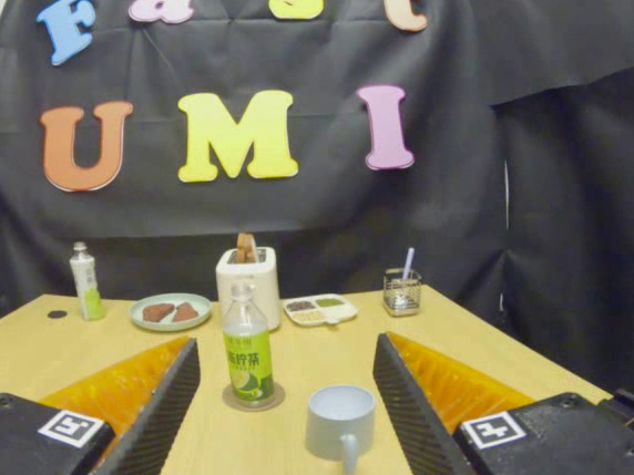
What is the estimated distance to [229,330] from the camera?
0.443 metres

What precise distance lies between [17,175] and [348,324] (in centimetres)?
107.8

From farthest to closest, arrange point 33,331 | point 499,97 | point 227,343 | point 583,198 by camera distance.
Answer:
point 499,97
point 583,198
point 33,331
point 227,343

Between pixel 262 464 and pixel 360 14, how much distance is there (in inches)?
53.24

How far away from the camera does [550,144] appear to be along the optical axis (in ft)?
2.831

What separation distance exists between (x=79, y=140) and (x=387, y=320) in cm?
102.2

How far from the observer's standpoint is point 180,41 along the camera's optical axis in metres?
0.881

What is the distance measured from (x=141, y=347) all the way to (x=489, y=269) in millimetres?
1071

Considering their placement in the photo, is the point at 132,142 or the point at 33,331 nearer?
the point at 33,331

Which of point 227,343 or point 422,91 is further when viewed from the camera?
point 422,91

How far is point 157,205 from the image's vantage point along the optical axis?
93.3 cm

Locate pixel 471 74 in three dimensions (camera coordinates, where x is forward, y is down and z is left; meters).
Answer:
(1.045, -0.635, -0.559)

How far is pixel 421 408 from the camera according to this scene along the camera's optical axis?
0.096m

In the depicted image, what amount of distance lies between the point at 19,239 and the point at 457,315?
1.260 m

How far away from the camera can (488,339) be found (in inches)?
23.56

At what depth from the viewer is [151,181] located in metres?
0.923

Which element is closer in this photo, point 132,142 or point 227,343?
point 227,343

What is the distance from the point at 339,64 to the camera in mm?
986

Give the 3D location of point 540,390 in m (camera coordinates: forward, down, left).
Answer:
(0.386, 0.261, -0.320)

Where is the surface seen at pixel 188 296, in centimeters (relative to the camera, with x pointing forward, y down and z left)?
(88.4, 18.3, 33.0)

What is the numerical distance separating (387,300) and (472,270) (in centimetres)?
47.1

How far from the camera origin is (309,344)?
65.6 centimetres

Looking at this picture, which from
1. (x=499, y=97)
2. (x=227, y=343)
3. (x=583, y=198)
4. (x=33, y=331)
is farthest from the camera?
(x=499, y=97)
